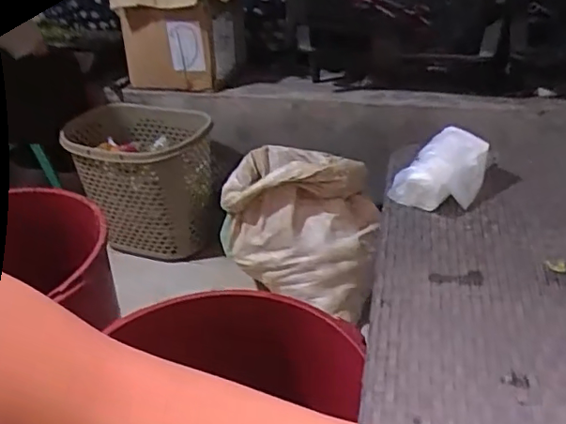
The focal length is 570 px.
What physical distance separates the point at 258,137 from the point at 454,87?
584 millimetres

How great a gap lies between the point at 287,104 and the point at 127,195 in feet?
1.69

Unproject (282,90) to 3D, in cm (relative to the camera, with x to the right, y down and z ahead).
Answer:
(-0.3, -34.3, 161.5)

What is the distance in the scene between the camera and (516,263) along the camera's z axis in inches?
24.46

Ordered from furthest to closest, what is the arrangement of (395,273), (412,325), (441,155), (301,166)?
1. (301,166)
2. (441,155)
3. (395,273)
4. (412,325)

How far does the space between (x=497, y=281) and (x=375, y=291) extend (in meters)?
0.13

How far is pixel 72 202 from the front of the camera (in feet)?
3.57

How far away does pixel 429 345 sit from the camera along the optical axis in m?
0.53

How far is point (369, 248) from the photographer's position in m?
1.44

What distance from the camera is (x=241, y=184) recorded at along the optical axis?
1521 mm

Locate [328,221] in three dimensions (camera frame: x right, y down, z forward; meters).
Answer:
(0.114, 0.024, 1.415)

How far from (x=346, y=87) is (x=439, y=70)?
27.1 centimetres

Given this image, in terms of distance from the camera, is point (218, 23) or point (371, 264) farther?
point (218, 23)

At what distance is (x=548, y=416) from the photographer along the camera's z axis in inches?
18.12

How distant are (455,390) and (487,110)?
1.26 m

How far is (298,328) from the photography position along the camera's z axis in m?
0.81

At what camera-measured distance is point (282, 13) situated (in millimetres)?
1730

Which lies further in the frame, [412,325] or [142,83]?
[142,83]

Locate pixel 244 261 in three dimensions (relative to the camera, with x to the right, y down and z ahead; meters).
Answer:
(-0.100, 0.129, 1.494)

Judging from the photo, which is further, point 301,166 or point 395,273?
point 301,166

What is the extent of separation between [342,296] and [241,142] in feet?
1.90

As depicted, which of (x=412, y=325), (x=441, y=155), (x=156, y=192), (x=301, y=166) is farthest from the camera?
(x=156, y=192)

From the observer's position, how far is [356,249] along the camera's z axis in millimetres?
1429
